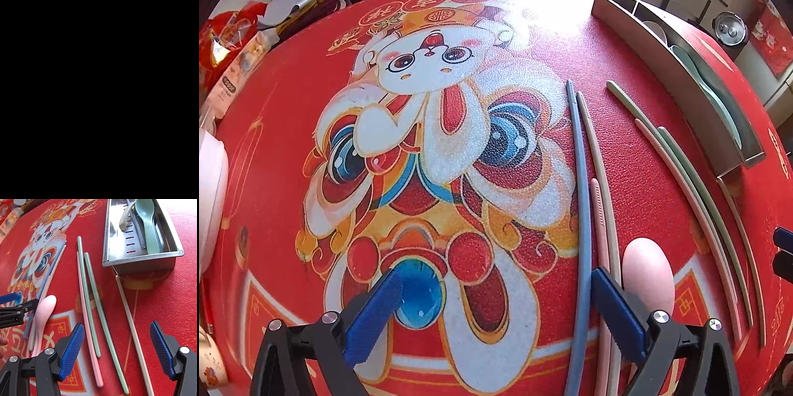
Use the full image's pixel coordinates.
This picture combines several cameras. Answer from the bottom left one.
Distance of the beige spoon near (127, 210) from the lens? Answer: 7.9 inches
Distance of the pink spoon near (44, 314) from the lens? Answer: 8.0 inches
Distance of the metal tray near (139, 259) from the lens? Answer: 5.3 inches
Distance of the beige chopstick near (133, 328) from the lens? Answer: 5.9 inches
Distance of point (92, 353) from the lens? Answer: 6.3 inches
Distance of the green spoon near (147, 223) from the lens? Answer: 6.5 inches
From the viewpoint of this shot, is point (196, 316) under 2.2 inches away? (yes/no) Answer: no
